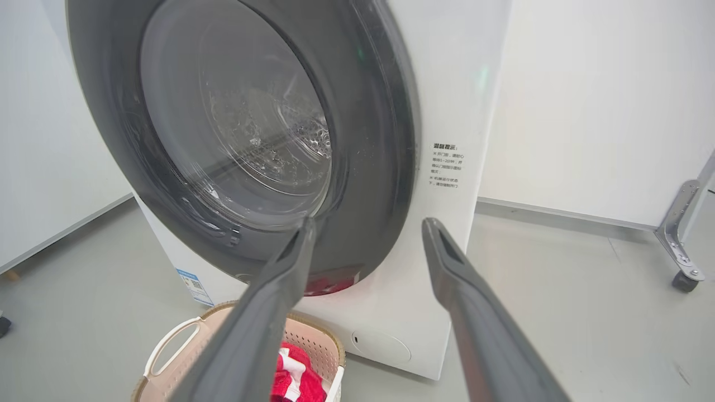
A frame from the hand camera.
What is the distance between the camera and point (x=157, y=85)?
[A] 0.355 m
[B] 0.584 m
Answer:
A
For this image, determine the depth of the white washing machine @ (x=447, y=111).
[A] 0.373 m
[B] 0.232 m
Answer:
B
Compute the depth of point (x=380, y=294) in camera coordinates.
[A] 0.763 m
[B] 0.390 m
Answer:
B
